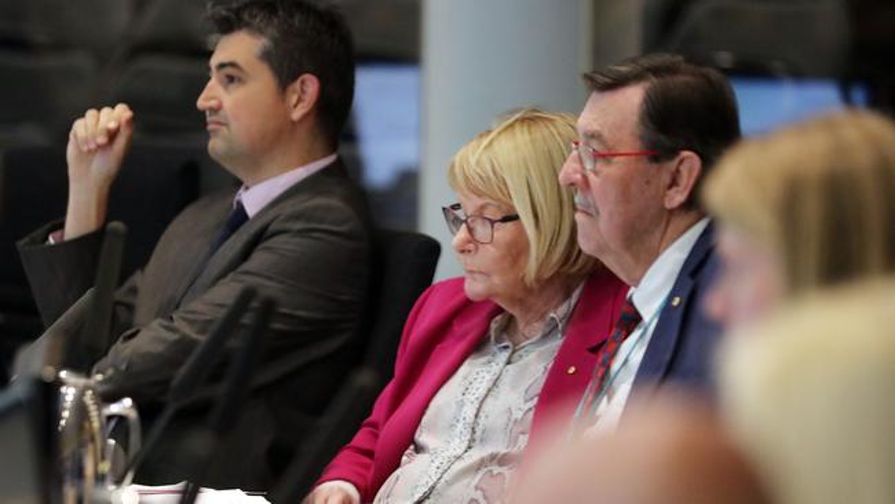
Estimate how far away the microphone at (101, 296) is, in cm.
506.7
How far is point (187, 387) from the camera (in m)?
4.907
